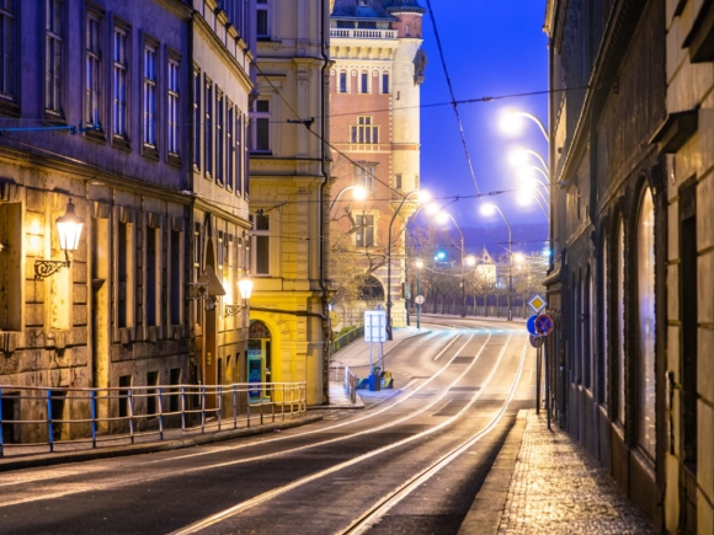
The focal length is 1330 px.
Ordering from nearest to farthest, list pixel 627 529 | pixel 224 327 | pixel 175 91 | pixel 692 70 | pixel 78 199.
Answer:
pixel 692 70, pixel 627 529, pixel 78 199, pixel 175 91, pixel 224 327

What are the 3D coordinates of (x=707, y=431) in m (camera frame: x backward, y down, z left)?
(-8.88, 1.09, -2.32)

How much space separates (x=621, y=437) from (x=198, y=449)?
33.0ft

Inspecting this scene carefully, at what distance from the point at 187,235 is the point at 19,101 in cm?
1082

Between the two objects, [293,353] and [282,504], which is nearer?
[282,504]

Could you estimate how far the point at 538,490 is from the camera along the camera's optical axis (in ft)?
53.2

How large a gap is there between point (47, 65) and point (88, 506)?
1198 centimetres

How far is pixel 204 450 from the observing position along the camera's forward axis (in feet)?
77.0

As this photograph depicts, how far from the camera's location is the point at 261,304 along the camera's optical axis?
170 feet

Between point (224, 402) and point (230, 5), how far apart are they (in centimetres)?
1172

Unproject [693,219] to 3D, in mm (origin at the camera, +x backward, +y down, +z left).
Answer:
(-9737, -349, -2448)

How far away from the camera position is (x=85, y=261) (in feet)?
81.9

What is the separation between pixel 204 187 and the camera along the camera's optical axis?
35.1m

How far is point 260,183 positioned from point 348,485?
36.3m

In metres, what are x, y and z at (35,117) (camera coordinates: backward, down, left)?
(-22.55, -2.55, 5.47)

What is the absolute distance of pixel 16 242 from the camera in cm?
2169

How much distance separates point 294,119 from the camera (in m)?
52.2

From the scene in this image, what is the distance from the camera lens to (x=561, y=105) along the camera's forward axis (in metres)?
36.2

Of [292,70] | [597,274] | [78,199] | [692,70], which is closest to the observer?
[692,70]

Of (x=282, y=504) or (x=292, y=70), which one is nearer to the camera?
(x=282, y=504)

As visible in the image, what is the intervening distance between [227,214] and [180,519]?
2639 centimetres

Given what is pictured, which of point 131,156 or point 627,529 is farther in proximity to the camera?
point 131,156

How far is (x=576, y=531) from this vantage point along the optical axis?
40.1 feet
